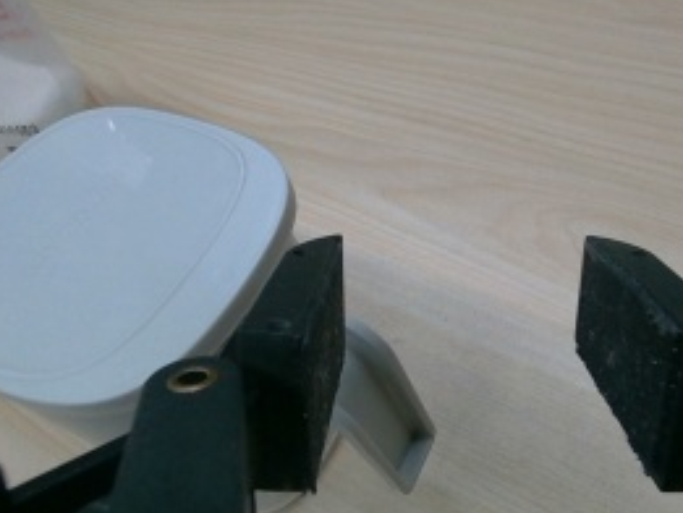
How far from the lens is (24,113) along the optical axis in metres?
0.26

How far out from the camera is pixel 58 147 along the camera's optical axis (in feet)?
0.52

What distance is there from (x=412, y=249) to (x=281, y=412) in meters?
0.19

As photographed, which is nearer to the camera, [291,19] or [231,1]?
[291,19]

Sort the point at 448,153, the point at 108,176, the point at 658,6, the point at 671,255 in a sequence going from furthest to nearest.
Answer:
the point at 658,6
the point at 448,153
the point at 671,255
the point at 108,176

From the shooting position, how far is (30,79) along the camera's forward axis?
0.25 metres

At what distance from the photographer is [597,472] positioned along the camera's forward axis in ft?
0.60

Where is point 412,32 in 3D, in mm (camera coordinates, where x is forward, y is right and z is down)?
(346, 44, -139)

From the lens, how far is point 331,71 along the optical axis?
0.34 meters

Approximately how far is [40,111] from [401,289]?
0.17 metres

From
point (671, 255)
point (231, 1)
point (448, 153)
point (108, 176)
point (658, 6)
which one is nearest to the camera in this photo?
point (108, 176)

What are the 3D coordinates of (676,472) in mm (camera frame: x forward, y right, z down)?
(68, 43, 28)

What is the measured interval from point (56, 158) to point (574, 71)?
25.4 cm

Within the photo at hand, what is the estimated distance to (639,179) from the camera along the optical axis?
244mm

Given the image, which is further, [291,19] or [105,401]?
[291,19]

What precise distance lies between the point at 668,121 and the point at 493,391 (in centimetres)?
16.4

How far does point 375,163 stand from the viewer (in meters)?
0.29

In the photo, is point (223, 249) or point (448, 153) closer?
point (223, 249)

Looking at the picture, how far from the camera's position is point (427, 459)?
199mm

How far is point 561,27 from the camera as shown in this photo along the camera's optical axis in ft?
1.04

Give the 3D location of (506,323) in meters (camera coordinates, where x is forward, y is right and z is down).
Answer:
(0.221, 0.066, 0.027)

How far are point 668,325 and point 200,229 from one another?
9.6 centimetres
